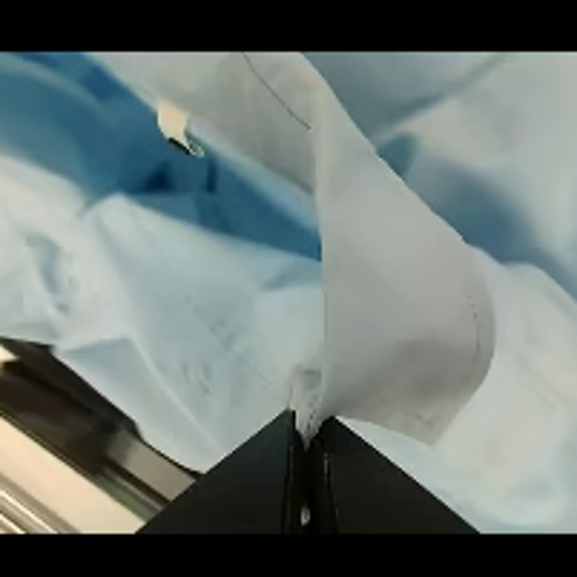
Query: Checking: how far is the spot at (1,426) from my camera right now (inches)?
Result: 18.7
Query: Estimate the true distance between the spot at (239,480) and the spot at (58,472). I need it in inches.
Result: 15.5
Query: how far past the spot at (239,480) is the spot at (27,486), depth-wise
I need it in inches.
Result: 14.0
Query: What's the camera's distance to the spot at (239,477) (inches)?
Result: 4.7
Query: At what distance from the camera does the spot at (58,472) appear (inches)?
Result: 18.3
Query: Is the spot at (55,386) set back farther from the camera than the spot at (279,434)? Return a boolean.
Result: True
